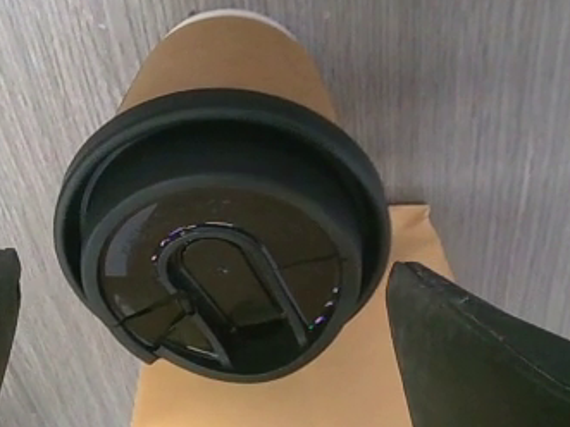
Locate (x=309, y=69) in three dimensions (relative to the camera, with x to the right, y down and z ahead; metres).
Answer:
(0.007, -0.046, 0.216)

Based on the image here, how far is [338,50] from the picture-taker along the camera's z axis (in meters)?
0.24

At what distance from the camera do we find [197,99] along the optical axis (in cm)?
15.5

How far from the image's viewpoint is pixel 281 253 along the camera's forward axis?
16.6 centimetres

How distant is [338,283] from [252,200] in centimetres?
3.3

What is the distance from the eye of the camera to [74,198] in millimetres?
166

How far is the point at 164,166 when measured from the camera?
0.500 feet

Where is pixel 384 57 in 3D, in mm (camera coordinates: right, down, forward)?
(35, -56, 246)

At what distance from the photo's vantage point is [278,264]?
0.17m

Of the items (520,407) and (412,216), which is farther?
(412,216)

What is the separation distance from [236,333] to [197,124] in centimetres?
6.1

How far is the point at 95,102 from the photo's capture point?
0.25m

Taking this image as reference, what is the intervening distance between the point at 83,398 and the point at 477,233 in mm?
228

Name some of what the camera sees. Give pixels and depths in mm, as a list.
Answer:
- black lid (219, 235): 161 mm

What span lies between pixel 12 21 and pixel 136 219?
0.12 metres

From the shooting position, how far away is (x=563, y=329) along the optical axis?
1.121 ft

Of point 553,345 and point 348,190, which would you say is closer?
point 553,345

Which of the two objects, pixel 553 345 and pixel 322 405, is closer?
pixel 553 345
